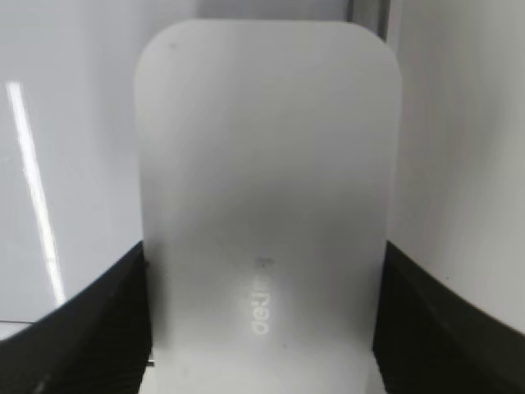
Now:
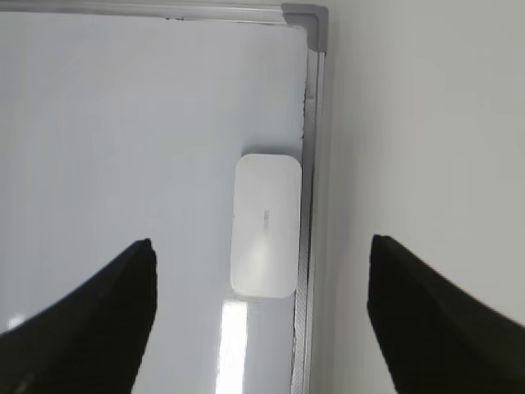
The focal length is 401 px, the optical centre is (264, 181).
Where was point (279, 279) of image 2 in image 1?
out of view
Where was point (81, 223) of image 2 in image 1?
out of view
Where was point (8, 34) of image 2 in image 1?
out of view
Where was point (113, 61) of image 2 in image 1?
out of view
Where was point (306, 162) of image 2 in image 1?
out of view
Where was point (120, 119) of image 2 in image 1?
out of view
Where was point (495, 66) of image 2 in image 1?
out of view
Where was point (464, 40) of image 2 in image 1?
out of view
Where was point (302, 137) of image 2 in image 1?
out of view
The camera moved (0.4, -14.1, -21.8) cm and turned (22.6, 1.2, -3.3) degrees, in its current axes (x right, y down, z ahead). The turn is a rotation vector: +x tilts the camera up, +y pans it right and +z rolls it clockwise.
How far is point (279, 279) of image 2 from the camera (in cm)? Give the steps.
Same point in image 1: out of view, so can't triangulate
Estimated depth ~ 37.1 cm
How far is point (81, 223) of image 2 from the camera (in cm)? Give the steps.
Same point in image 1: out of view, so can't triangulate
Estimated depth ~ 38.4 cm
